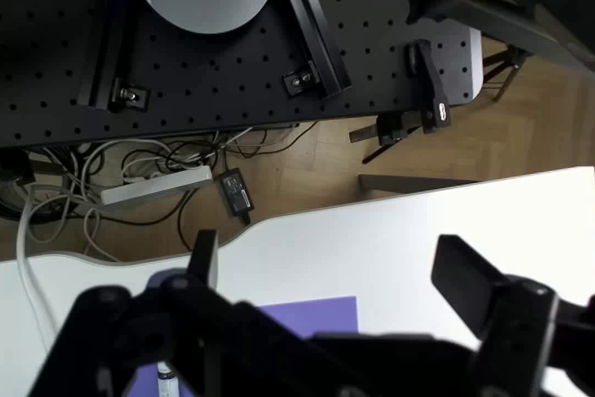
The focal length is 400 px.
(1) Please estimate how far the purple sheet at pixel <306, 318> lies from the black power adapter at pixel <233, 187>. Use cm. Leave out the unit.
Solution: 70.1
